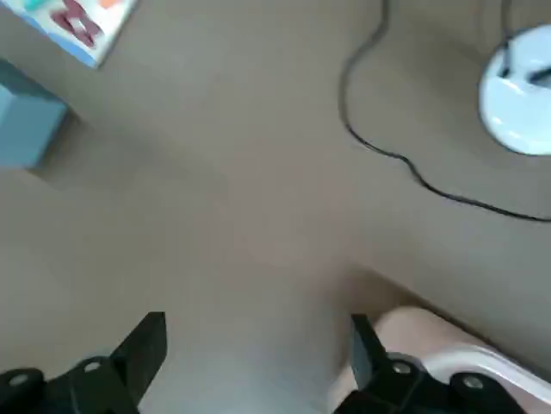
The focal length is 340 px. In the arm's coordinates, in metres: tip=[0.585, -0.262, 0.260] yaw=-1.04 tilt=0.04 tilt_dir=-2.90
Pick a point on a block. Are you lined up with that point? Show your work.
Block: pixel (26, 129)
Spot straight below the gripper: (276, 217)
Offset right in the picture ≈ -0.266 m
Offset up in the picture ≈ 0.106 m
Picture right, in the arm's axes = (cos(yaw), sin(yaw)) = (cos(-1.04), sin(-1.04)) = (0.506, -0.862)
Picture up, in the arm's axes = (-sin(yaw), cos(yaw)) = (0.862, 0.506)
Move = offset right × picture right + offset up × picture up = -0.266 × (0.506, -0.862) + 0.106 × (0.862, 0.506) = (-0.043, 0.283) m
New position = tip + move = (0.585, -0.262) + (-0.043, 0.283) = (0.542, 0.021) m
Distance to move = √((-0.043)² + 0.283²) = 0.286 m
Lined up (within 0.02 m)? 0.286 ≥ 0.02, so no
